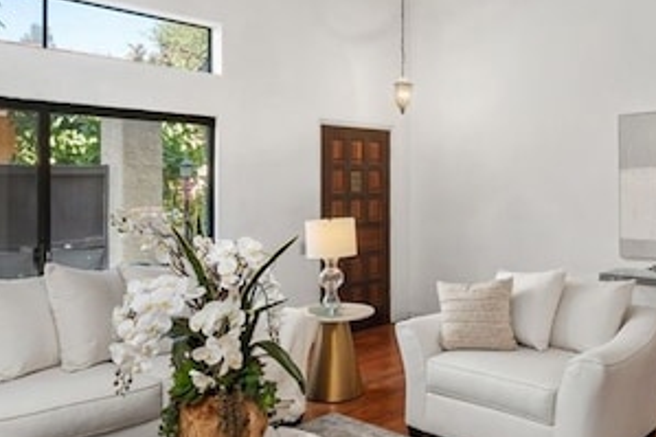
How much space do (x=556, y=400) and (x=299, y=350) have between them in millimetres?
1619

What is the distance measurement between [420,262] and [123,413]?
3930mm

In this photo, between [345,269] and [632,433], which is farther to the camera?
[345,269]

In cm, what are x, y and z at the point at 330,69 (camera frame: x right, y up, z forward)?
(6, 140, 611)

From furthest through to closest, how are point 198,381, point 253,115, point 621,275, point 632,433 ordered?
point 253,115 → point 621,275 → point 632,433 → point 198,381

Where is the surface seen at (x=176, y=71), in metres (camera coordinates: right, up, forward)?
(-1.09, 1.12, 5.22)

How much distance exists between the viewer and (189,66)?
17.6 ft

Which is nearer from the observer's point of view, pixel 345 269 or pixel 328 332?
pixel 328 332

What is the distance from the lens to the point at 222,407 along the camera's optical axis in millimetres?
2239

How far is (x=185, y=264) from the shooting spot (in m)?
2.53

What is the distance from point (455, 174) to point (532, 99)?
1130mm

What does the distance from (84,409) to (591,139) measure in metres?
4.11

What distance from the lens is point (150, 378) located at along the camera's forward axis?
11.4ft

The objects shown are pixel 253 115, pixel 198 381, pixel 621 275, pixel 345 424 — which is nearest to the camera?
pixel 198 381

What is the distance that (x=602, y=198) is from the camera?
5.08 m

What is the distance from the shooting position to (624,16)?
15.9 feet

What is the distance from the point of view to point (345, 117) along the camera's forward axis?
6248 mm

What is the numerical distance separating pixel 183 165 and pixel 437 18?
2.92 m

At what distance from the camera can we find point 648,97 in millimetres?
4717

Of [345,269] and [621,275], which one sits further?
[345,269]

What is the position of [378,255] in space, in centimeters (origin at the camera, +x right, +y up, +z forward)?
(55, -37, 659)

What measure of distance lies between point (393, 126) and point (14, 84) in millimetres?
3352

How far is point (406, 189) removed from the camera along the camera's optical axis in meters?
6.76
